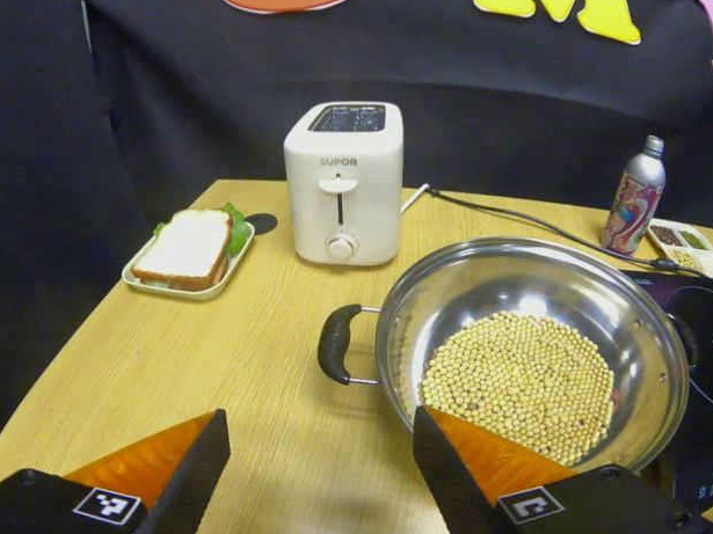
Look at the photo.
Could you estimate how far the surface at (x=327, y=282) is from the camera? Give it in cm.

39.1 cm

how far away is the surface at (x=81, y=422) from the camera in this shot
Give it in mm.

229 mm

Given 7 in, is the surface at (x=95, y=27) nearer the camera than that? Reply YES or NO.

NO

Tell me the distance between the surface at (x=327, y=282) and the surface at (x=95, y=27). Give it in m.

0.710 m

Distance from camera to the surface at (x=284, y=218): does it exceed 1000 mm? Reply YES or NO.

NO

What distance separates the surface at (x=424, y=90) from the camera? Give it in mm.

552 mm

